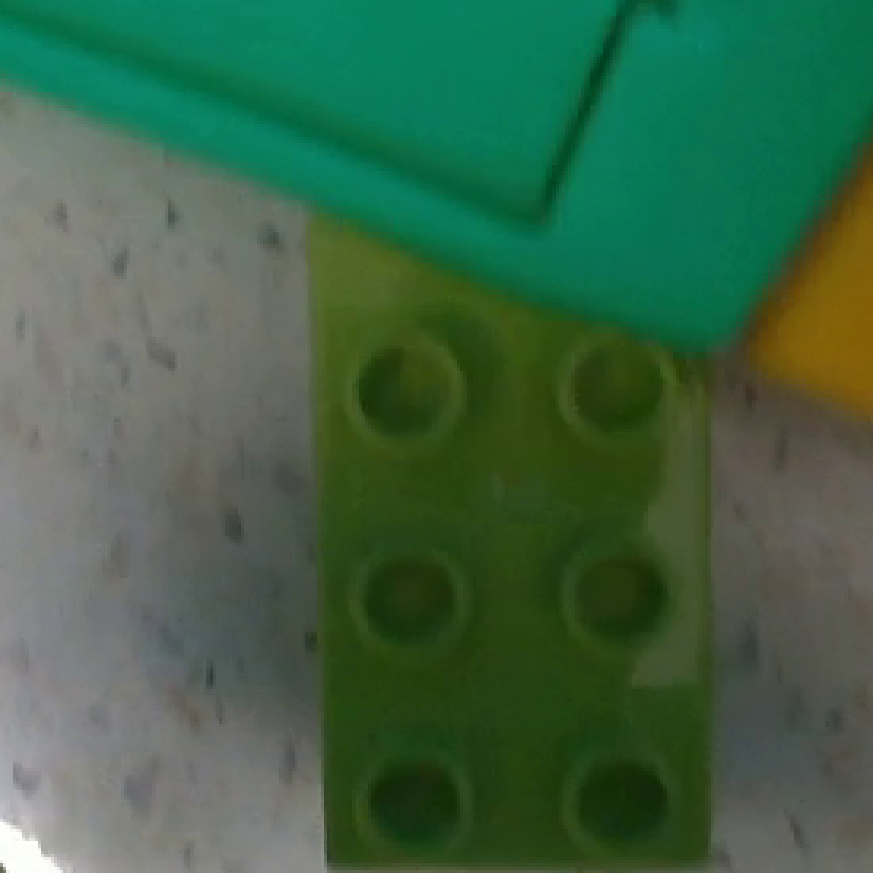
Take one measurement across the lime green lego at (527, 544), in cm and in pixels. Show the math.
True span ~ 3.0 cm
Endpoints: (322, 548), (706, 542)
Span in pixels = sqrt((706 - 322)**2 + (548 - 542)**2) = 384 px
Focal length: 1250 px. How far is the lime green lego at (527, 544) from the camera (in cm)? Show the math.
Depth = focal length * true span / span in pixels = 1250 * 3.0 / 384 = 9.8 cm
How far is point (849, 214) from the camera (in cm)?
7.3
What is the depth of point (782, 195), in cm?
7.4
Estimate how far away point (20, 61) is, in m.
0.085
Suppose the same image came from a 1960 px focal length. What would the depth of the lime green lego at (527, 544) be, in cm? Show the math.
Depth = focal length * true span / span in pixels = 1960 * 3.0 / 384 = 15.3 cm
